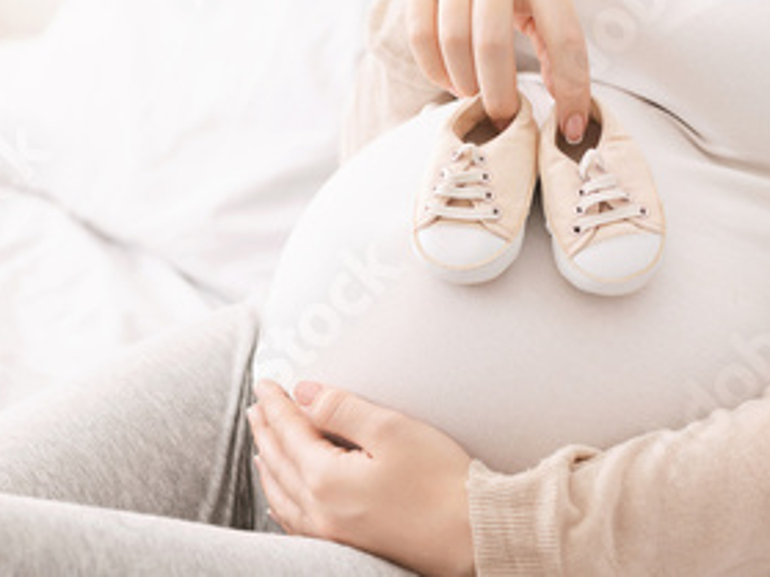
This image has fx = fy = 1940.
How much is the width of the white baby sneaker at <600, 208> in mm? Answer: The white baby sneaker at <600, 208> is roughly 54 mm across.
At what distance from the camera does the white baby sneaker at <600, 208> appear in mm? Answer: The depth of the white baby sneaker at <600, 208> is 920 mm.
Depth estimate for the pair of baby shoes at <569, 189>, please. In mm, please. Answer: Along the camera's viewing axis, the pair of baby shoes at <569, 189> is 931 mm out.
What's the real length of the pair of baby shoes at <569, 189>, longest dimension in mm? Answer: Along its longest axis, the pair of baby shoes at <569, 189> measures 116 mm.
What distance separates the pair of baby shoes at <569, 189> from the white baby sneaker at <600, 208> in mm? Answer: The vector from the pair of baby shoes at <569, 189> to the white baby sneaker at <600, 208> has a length of 19 mm.
